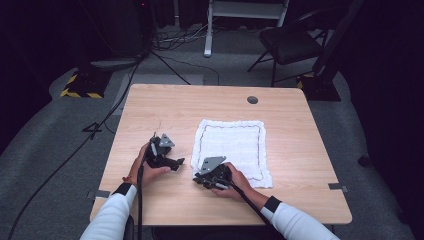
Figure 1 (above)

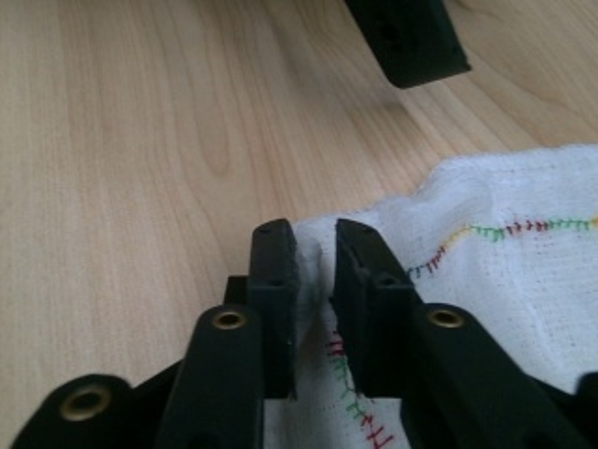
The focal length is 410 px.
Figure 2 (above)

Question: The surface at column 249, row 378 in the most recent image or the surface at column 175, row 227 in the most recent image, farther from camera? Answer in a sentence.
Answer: In terms of distance to the camera, between the surface at column 249, row 378 in the most recent image and the surface at column 175, row 227 in the most recent image the larger belongs to the surface at column 175, row 227 in the most recent image.

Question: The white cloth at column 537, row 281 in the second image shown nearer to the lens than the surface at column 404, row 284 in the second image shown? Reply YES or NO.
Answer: NO

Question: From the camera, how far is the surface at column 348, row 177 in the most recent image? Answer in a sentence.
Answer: The distance between the lens and the surface at column 348, row 177 in the most recent image is 13.2 cm.

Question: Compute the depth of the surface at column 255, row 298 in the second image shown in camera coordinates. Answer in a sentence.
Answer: From where the picture was taken, the surface at column 255, row 298 in the second image shown is about 7.0 cm away.

